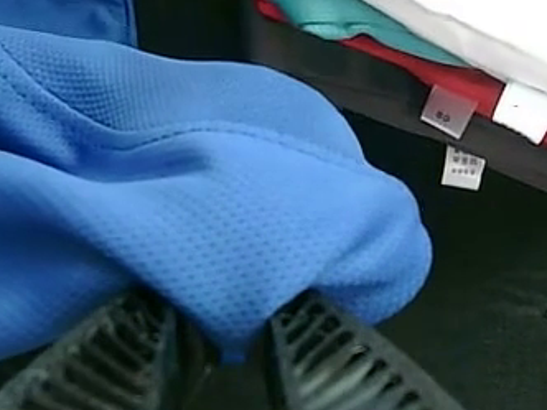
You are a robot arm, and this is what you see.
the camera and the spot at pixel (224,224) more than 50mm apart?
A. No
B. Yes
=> B.
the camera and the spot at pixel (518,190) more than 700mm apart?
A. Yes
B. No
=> B.
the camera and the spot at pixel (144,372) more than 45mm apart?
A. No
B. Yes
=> B.
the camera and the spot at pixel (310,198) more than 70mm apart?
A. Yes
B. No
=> A.
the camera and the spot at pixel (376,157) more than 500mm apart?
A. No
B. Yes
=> A.
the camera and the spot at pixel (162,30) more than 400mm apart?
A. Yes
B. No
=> B.
